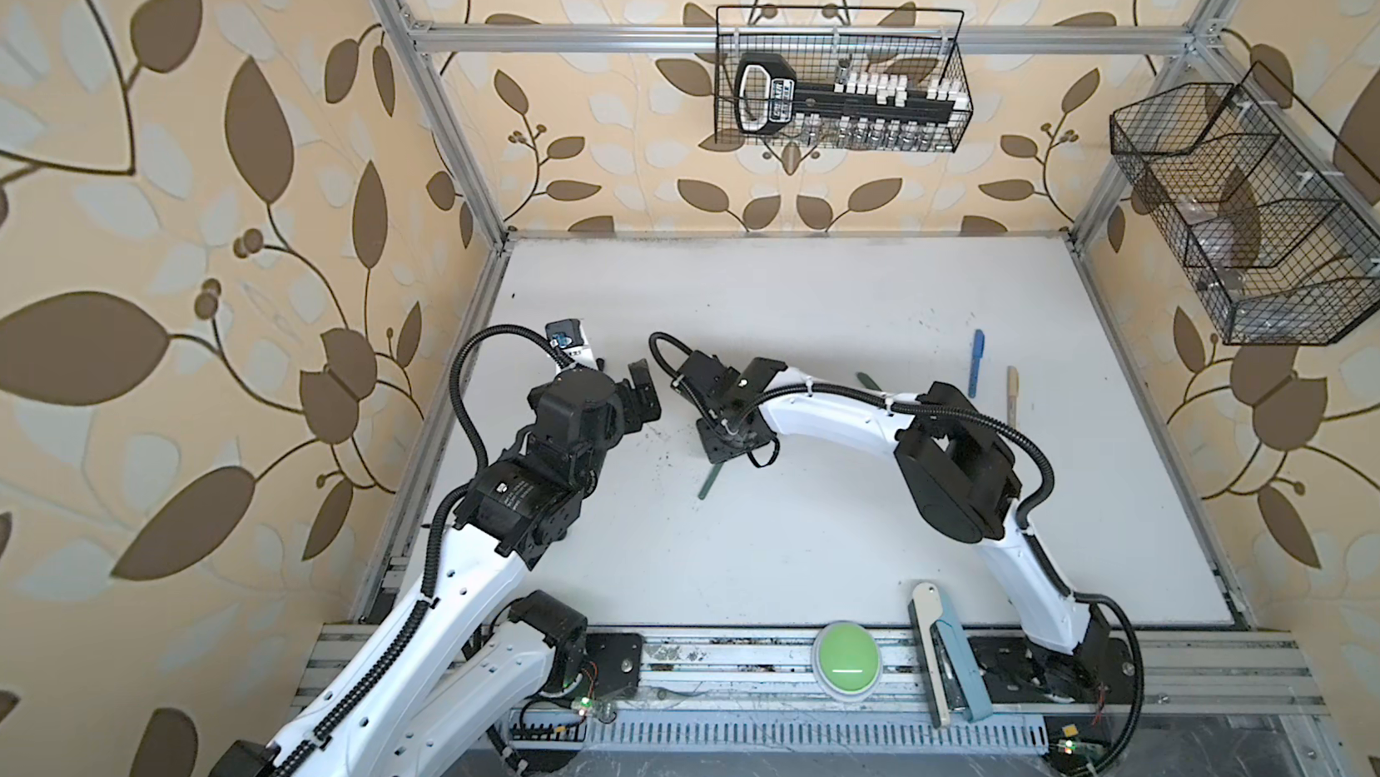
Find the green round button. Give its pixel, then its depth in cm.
(847, 663), 73.2 cm
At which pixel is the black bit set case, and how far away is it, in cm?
(853, 109), 84.6 cm
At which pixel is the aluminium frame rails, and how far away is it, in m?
(697, 672), 0.763 m
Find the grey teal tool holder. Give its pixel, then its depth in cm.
(952, 681), 72.0 cm
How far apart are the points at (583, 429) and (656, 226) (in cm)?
74.3
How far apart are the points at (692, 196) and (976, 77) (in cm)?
54.4
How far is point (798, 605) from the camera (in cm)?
80.2
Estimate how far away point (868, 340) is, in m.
1.08
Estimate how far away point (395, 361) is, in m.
0.94
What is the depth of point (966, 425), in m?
0.57
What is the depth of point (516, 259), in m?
1.21
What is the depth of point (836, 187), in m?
1.17
